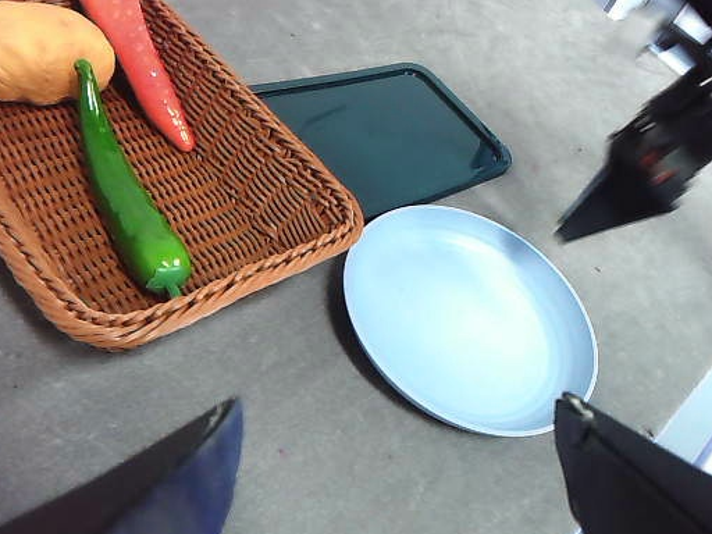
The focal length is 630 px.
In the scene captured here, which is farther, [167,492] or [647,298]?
[647,298]

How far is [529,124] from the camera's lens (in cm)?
69.0

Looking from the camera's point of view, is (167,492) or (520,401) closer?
(167,492)

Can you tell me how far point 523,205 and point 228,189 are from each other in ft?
0.921

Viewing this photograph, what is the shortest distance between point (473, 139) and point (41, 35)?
1.238 ft

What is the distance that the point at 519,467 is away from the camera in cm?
40.3

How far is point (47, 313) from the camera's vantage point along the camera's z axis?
30.7cm

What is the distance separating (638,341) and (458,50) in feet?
1.332

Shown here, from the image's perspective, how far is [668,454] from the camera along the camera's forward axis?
0.098 metres

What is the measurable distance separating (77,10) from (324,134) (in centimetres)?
20.2

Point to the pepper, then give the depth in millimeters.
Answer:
(124, 195), 391 millimeters

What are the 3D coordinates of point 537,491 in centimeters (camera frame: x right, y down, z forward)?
(11.6, 14.5, 39.5)

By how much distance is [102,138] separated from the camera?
0.412 m

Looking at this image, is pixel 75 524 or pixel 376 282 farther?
pixel 376 282

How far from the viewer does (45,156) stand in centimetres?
43.6

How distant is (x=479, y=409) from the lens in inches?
16.48

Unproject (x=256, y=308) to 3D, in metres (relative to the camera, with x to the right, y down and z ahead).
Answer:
(-0.065, 0.027, 0.420)

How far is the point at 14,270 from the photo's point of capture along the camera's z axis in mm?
315
